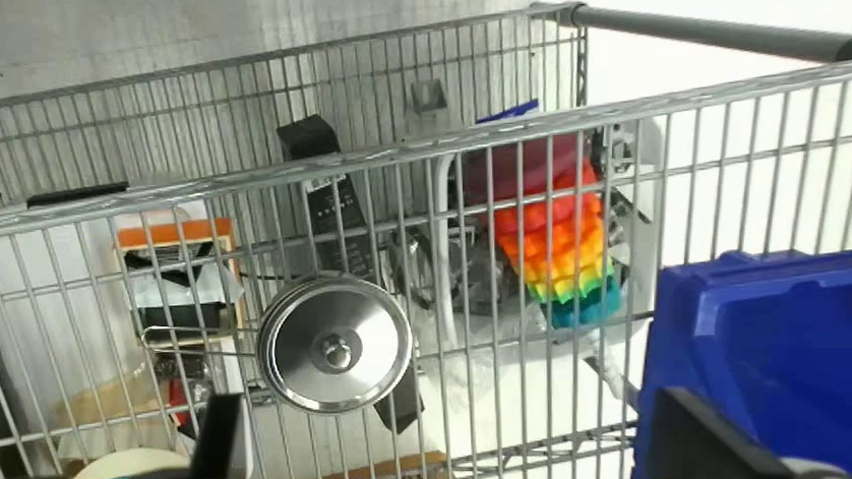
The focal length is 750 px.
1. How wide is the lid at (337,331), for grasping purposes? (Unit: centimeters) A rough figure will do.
11 cm.
